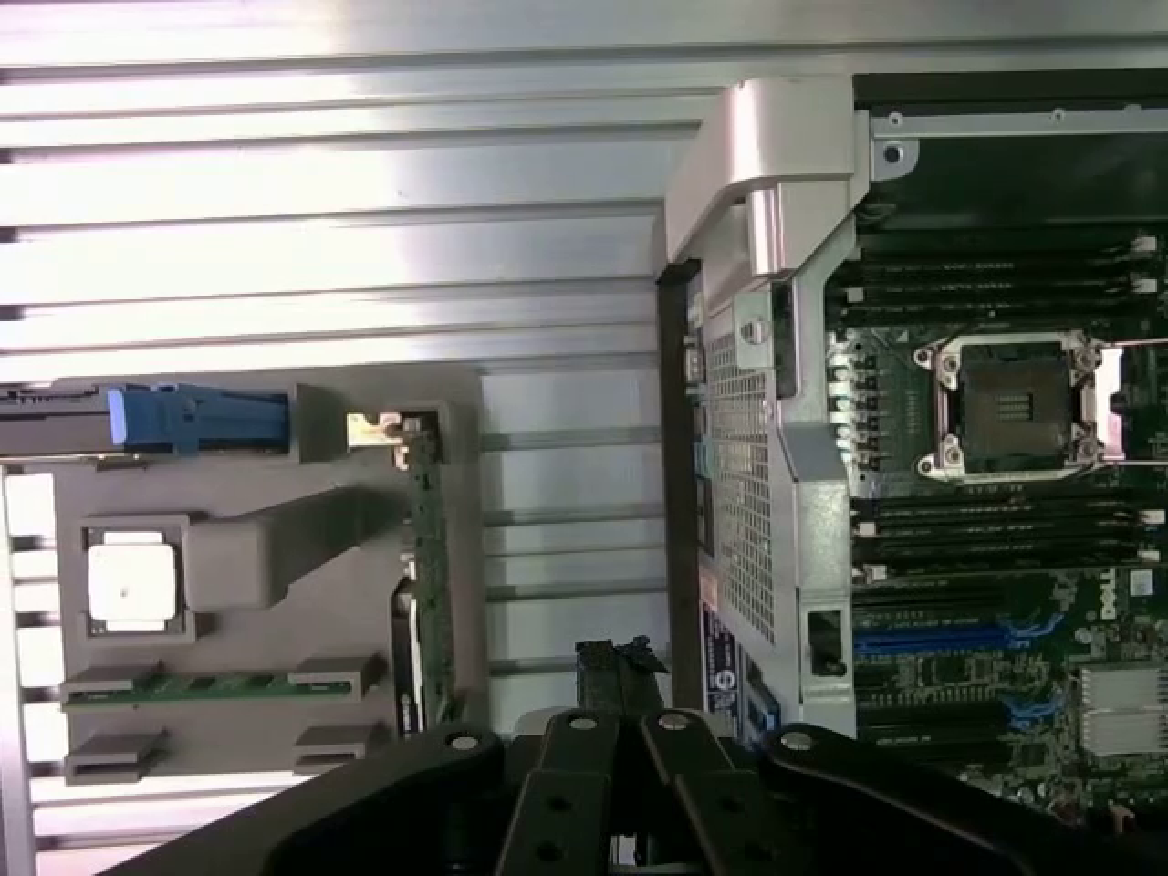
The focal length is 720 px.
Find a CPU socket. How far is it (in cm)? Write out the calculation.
Position in the image: (1019, 409)
Edges: (935, 409), (1108, 405)
Apparent size = √((1108 − 935)² + (409 − 405)²) = 173 px
Physical size ≈ 8.8 cm
Depth = focal length × physical size ÷ apparent size = 720 × 8.8 ÷ 173 = 36.6 cm
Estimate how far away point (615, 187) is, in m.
0.375
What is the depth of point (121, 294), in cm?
37.3
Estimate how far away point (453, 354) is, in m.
0.377
